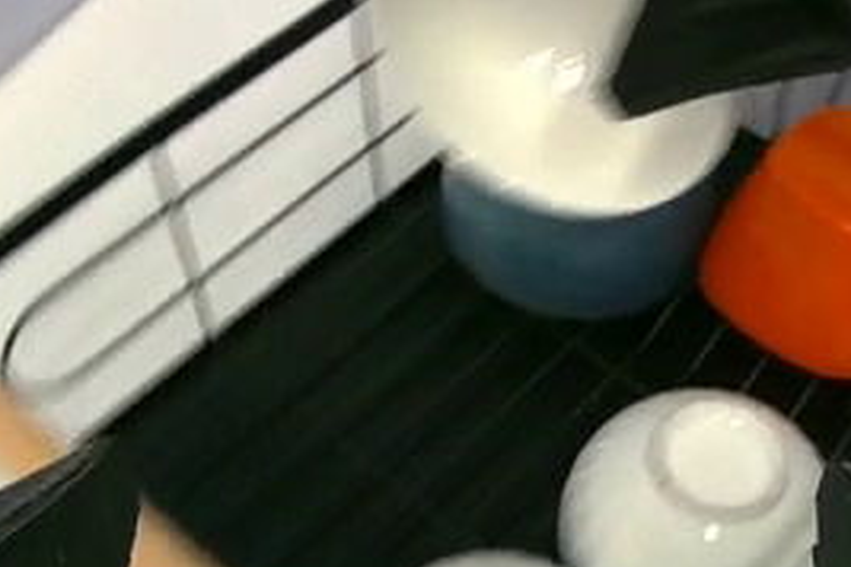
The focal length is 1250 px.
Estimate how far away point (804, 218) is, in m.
0.55
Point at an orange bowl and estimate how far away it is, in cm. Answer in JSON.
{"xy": [827, 256], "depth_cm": 54.6}
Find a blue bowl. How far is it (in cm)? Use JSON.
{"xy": [559, 265], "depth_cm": 58.9}
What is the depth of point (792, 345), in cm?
57.5
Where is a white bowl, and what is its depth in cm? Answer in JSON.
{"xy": [693, 488], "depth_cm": 48.3}
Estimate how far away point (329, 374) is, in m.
0.61
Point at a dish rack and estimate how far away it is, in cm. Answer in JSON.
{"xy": [352, 425], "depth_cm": 59.4}
